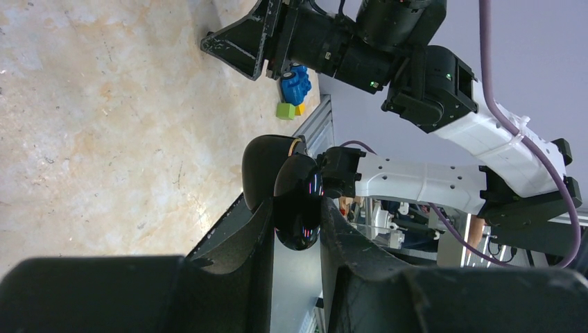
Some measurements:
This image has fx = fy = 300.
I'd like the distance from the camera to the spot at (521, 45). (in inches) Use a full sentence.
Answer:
The depth of the spot at (521, 45) is 23.2 in.
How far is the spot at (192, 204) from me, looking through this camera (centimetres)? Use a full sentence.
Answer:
Relative to the camera, the spot at (192, 204) sits at a depth of 36.8 cm.
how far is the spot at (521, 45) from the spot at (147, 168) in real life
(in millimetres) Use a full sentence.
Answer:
The estimated distance from the spot at (521, 45) to the spot at (147, 168) is 706 mm.
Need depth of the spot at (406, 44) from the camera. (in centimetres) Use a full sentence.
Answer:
The camera is separated from the spot at (406, 44) by 28.4 cm.
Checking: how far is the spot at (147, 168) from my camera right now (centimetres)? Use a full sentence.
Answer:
From where the picture was taken, the spot at (147, 168) is about 30.1 cm away.
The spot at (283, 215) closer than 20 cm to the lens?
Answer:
yes
